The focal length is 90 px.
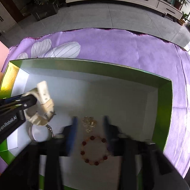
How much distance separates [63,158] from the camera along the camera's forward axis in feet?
0.460

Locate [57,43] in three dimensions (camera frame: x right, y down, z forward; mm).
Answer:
(-93, -132, 195)

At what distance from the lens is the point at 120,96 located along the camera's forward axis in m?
0.155

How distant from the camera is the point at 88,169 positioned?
133mm

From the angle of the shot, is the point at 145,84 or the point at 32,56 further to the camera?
the point at 32,56

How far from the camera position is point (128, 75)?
107mm

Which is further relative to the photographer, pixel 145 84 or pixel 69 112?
pixel 69 112

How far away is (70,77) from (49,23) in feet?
4.102

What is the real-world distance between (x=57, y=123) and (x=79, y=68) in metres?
0.106

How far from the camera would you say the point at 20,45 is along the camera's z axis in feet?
0.648

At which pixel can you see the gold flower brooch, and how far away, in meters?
(89,123), 0.151 meters

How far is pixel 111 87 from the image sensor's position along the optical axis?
0.518 ft

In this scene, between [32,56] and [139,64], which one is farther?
[32,56]

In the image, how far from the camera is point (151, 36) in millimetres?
188

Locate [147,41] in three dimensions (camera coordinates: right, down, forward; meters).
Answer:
(0.142, -0.142, 0.185)

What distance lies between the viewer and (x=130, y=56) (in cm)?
17.7

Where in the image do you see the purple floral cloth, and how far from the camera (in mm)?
[122, 44], 184 mm

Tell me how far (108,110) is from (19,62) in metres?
0.182

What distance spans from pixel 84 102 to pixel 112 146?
4.07 inches
